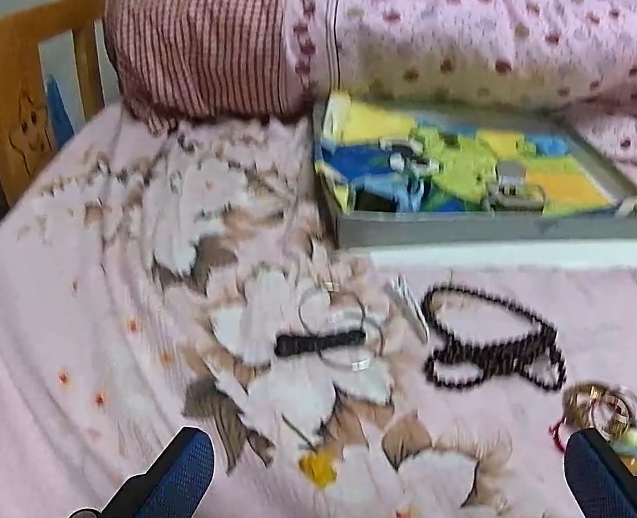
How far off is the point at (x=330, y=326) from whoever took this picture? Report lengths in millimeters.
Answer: Somewhere near 264 millimeters.
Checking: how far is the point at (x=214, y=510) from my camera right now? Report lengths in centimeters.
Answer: About 16.5 centimeters from the camera.
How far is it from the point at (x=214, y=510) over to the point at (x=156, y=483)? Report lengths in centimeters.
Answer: approx 11.0 centimeters
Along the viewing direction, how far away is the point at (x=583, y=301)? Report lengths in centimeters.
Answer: The camera is 27.9 centimeters from the point at (x=583, y=301).
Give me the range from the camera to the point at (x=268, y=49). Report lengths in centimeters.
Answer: 43.7 centimeters or so.
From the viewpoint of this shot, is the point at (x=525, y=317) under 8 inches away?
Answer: No.
